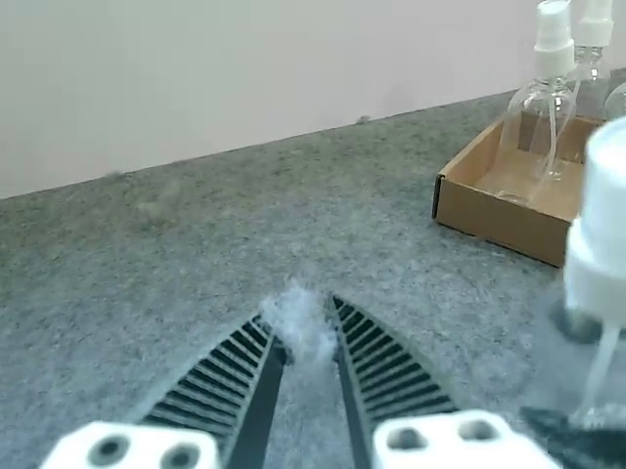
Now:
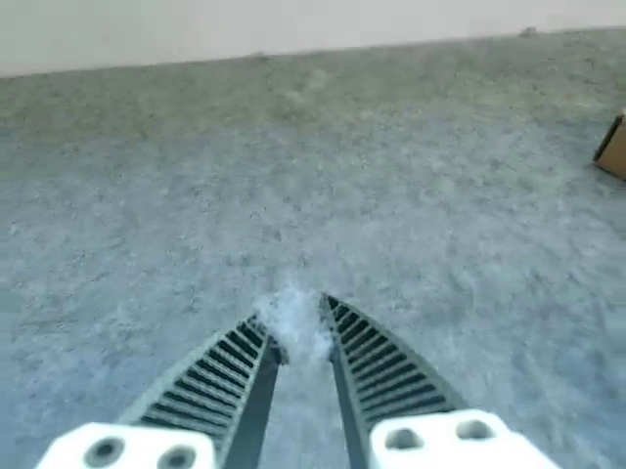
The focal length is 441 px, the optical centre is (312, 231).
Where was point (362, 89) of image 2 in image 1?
[221, 190]
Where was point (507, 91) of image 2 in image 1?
[352, 171]
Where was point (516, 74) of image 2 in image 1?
[358, 156]
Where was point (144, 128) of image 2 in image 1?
out of view
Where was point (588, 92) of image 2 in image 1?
[420, 161]
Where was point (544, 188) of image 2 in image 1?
[396, 251]
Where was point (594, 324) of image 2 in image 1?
[462, 374]
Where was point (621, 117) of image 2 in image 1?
[442, 178]
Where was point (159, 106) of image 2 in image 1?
[4, 241]
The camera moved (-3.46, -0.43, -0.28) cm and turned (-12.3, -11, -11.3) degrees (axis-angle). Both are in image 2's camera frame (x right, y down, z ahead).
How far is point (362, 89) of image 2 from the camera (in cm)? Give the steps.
Match in image 1: (221, 190)
Lens distortion: small
With the camera's turn undone = (221, 190) rotated by (12.3, 11, 11.3) degrees = (324, 84)
Disparity in x = 324 - 362 = -38 px
Pixels from centre = 324 - 312 = 12 px
Depth = (focal length * move right - pixels from centre * move ahead) / disparity = (441 * (-3.46) - 12 * (-0.28)) / (-38) = (-1525.86 - (-3.36)) / (-38) = -1522.5 / (-38) = 40.1 cm
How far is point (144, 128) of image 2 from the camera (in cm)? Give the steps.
Match in image 1: out of view, so can't triangulate
Depth by eye ~ 39.4 cm
